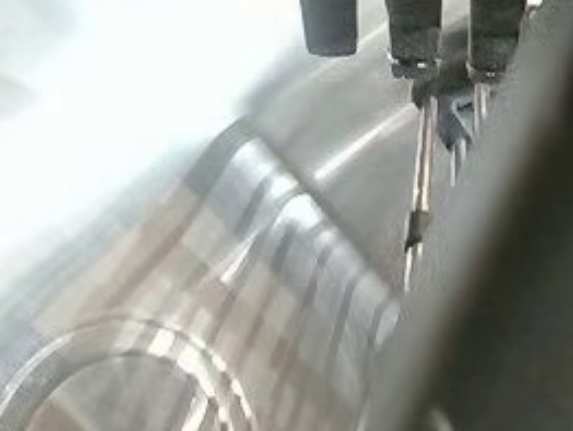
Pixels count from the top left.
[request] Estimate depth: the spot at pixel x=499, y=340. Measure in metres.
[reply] It's 0.061 metres away.
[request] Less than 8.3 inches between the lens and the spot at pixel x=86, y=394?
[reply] no
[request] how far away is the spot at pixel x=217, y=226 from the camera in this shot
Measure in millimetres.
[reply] Depth: 396 millimetres.
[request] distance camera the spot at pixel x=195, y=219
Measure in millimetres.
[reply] Its depth is about 393 millimetres.
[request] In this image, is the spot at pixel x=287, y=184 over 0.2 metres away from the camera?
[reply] yes
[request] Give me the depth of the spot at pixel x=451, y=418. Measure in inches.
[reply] About 2.7 inches.
